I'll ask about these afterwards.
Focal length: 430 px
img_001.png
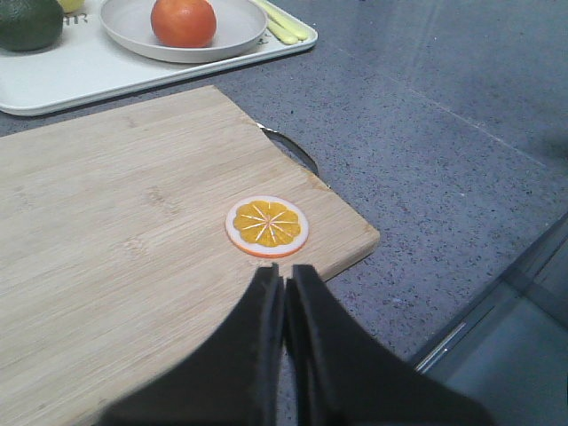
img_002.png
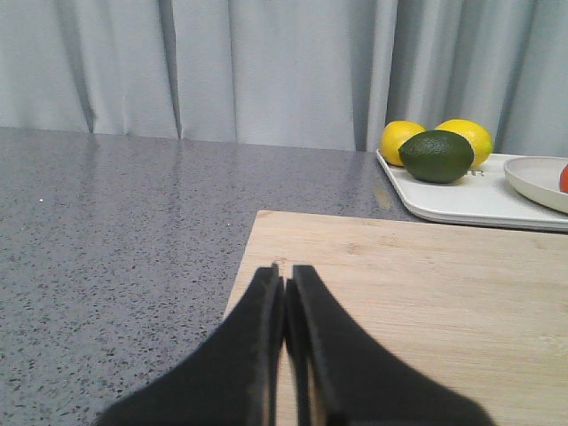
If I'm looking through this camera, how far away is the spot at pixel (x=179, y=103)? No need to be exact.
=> The photo places the spot at pixel (x=179, y=103) at a depth of 67 centimetres.
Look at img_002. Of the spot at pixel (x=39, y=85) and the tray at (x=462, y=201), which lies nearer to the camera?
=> Comparing how far the spot at pixel (x=39, y=85) and the tray at (x=462, y=201) are from the camera, the nearer is the tray at (x=462, y=201).
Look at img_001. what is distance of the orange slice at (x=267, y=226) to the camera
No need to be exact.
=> The orange slice at (x=267, y=226) lies at roughly 30 centimetres from the camera.
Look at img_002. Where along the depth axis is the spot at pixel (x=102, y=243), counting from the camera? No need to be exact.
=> The camera's distance to the spot at pixel (x=102, y=243) comes out to 35 centimetres.
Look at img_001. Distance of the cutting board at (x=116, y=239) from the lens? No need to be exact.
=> The range from the camera to the cutting board at (x=116, y=239) is 29 centimetres.
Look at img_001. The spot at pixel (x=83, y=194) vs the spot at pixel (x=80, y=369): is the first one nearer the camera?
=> no
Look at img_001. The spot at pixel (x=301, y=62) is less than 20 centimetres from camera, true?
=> no
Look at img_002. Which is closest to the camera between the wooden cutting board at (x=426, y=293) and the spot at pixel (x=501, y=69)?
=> Of the wooden cutting board at (x=426, y=293) and the spot at pixel (x=501, y=69), the one in front from the camera's view is the wooden cutting board at (x=426, y=293).
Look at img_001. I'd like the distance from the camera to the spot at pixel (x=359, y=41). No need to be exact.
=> The camera sees the spot at pixel (x=359, y=41) at a depth of 59 centimetres.
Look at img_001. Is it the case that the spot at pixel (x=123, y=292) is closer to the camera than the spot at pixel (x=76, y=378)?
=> no
